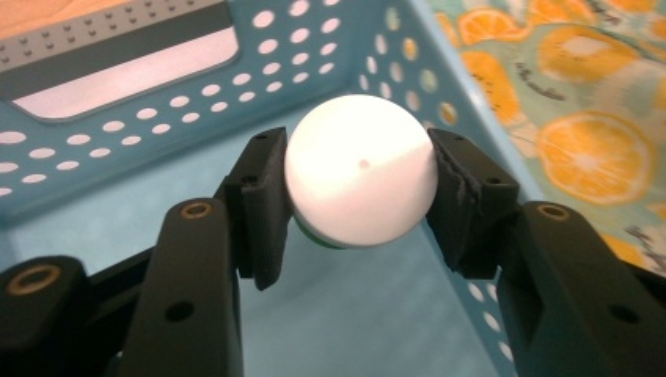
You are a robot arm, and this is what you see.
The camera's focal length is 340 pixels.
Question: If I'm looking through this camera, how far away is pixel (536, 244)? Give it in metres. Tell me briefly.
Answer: The photo places pixel (536, 244) at a depth of 0.064 metres.

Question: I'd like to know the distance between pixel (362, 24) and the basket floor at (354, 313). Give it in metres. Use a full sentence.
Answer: The distance of pixel (362, 24) from the basket floor at (354, 313) is about 0.139 metres.

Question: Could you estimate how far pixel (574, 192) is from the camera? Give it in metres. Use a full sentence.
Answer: Relative to the camera, pixel (574, 192) sits at a depth of 0.165 metres.

